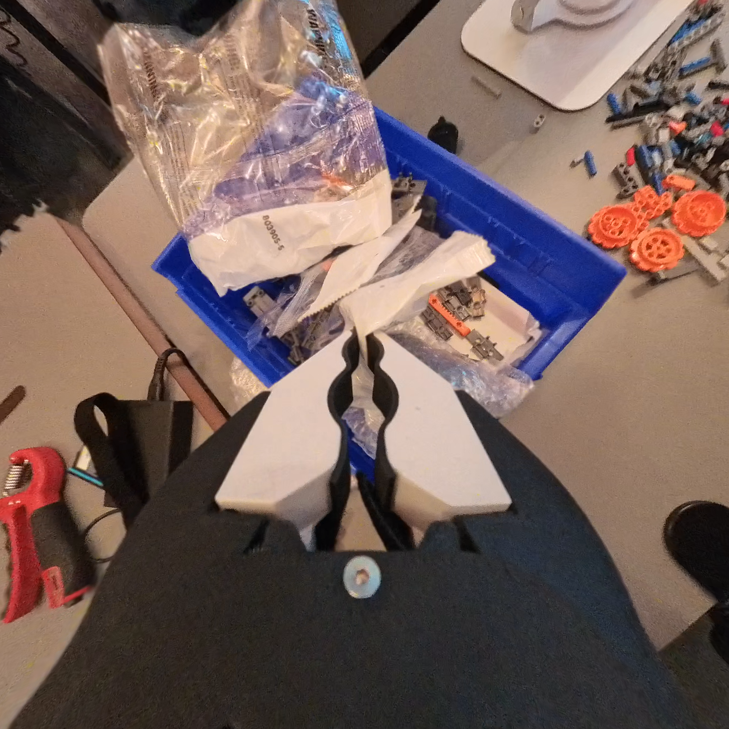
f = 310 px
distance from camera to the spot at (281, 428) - 82 millimeters
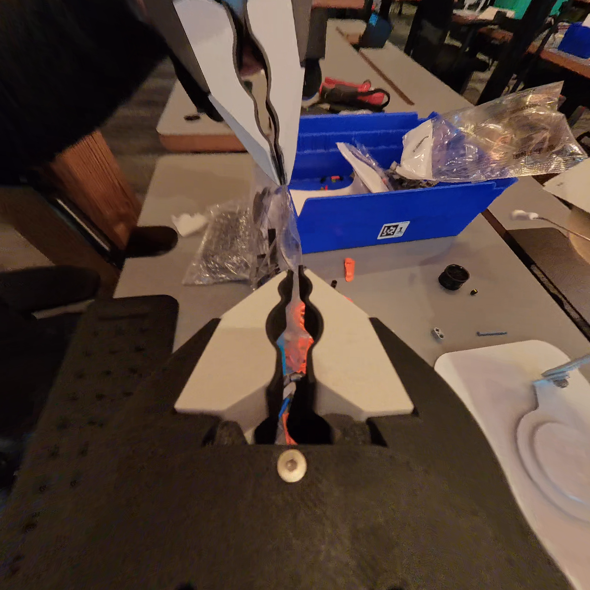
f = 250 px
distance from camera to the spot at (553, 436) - 233 millimeters
